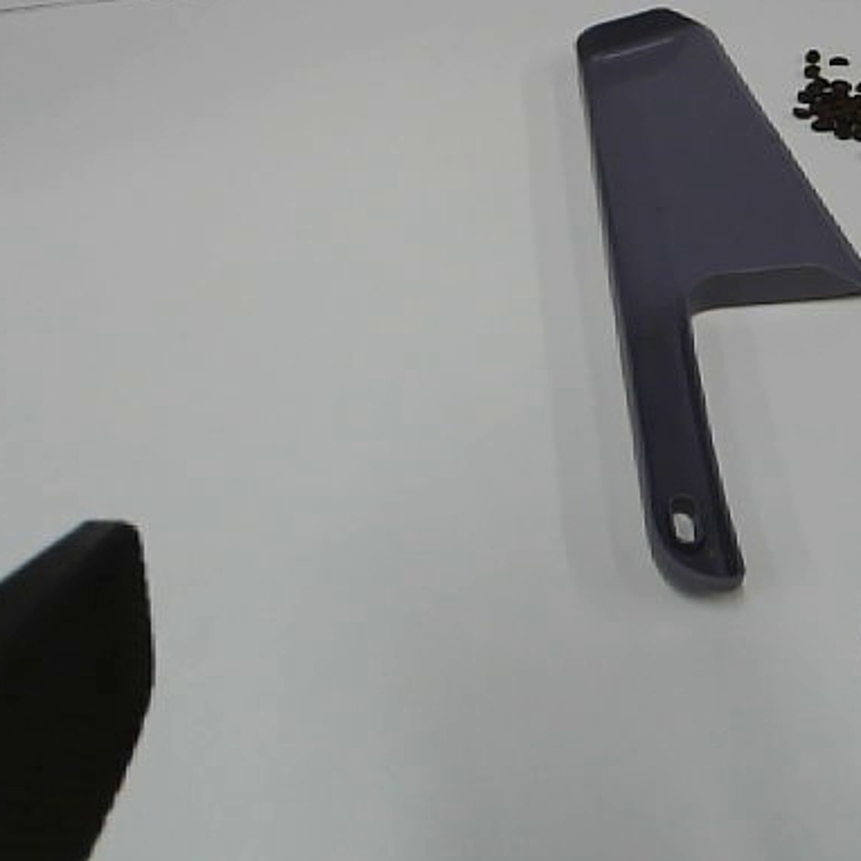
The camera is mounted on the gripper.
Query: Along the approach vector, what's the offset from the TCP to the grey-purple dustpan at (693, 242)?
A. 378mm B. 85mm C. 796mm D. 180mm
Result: A. 378mm
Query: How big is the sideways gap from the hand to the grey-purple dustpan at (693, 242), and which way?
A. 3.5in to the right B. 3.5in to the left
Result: A. 3.5in to the right
